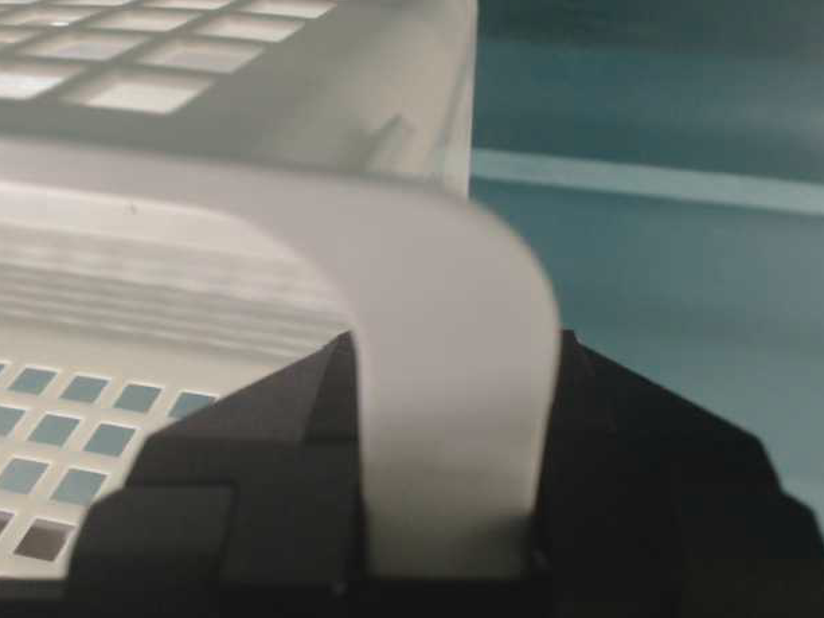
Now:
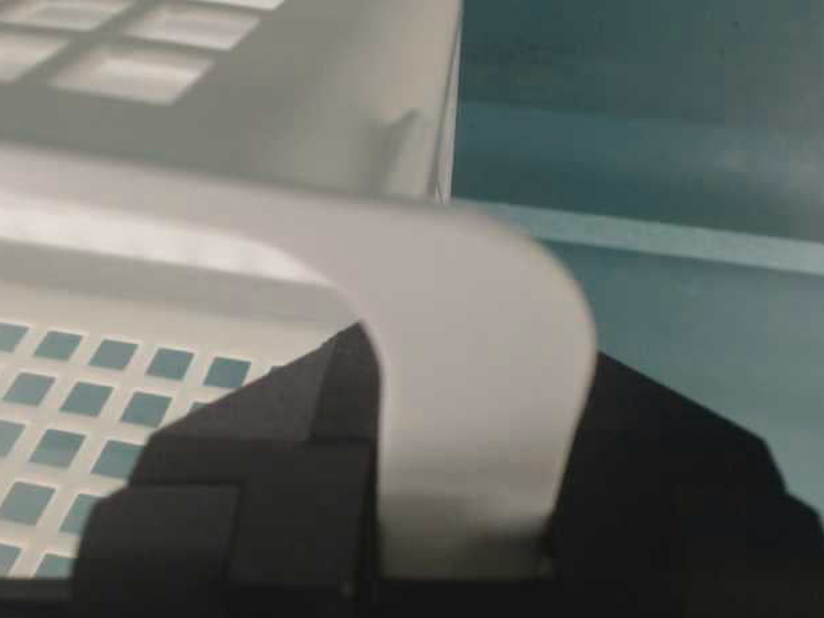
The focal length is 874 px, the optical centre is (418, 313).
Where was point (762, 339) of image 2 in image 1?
[798, 282]
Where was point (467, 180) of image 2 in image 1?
[511, 133]
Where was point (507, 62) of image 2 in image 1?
[549, 21]
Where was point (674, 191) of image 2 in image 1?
[709, 140]
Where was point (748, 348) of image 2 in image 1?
[784, 291]
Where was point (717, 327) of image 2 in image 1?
[753, 271]
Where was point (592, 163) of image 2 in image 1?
[630, 114]
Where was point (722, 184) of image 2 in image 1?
[755, 132]
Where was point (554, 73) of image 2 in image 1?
[593, 30]
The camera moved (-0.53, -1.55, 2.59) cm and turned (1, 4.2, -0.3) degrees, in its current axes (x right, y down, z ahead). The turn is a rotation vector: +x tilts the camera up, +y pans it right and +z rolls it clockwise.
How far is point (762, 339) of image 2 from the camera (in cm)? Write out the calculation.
Same point in image 1: (798, 282)
Lens distortion: small
Without the rotation = (798, 282) rotated by (-1, -4.2, 0.3) degrees = (724, 300)
Parallax in y = 300 - 339 = -39 px
Pixels from centre = 300 - 313 = -13 px
Depth = (focal length * move down - pixels from centre * move ahead) / parallax = (874 * (-1.55) - (-13) * 2.59) / (-39) = (-1354.7 - (-33.67)) / (-39) = -1321.03 / (-39) = 33.9 cm
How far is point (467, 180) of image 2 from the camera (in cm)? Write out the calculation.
Same point in image 1: (511, 133)
Lens distortion: small
Without the rotation = (511, 133) rotated by (-1, -4.2, 0.3) degrees = (447, 150)
Parallax in y = 150 - 180 = -30 px
Pixels from centre = 150 - 313 = -163 px
Depth = (focal length * move down - pixels from centre * move ahead) / parallax = (874 * (-1.55) - (-163) * 2.59) / (-30) = (-1354.7 - (-422.17)) / (-30) = -932.53 / (-30) = 31.1 cm
